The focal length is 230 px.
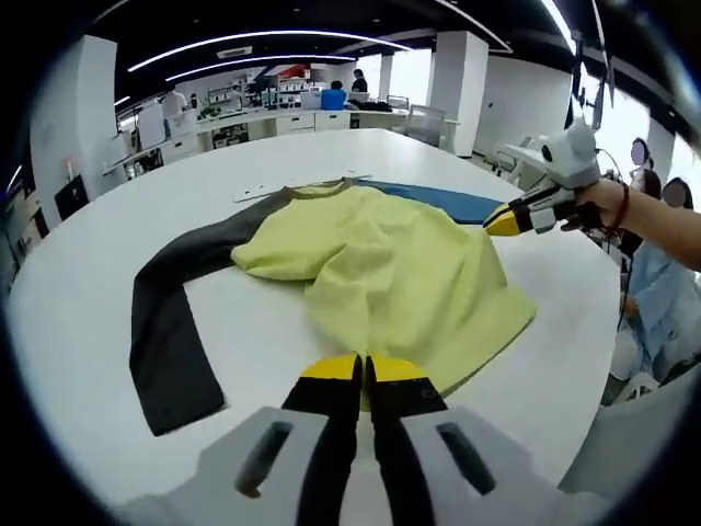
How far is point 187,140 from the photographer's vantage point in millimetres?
1424

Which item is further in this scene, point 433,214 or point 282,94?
point 282,94

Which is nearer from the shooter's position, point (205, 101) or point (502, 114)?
point (502, 114)

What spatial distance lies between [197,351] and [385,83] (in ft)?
22.158

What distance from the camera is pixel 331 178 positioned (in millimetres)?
459

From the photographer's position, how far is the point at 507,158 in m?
2.340

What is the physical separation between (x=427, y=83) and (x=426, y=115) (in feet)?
9.056

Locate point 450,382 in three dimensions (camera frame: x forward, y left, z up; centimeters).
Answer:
(15.5, -7.2, -10.0)

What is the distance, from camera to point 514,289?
9.37 inches

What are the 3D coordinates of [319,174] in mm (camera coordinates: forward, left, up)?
(475, 90, 178)

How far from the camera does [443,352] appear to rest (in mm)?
177

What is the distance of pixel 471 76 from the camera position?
2.901m

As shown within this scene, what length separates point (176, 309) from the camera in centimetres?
18.1

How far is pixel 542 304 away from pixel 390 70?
21.831 ft

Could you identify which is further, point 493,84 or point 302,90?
point 302,90

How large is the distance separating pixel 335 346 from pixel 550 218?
267mm

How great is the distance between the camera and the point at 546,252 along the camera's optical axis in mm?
317
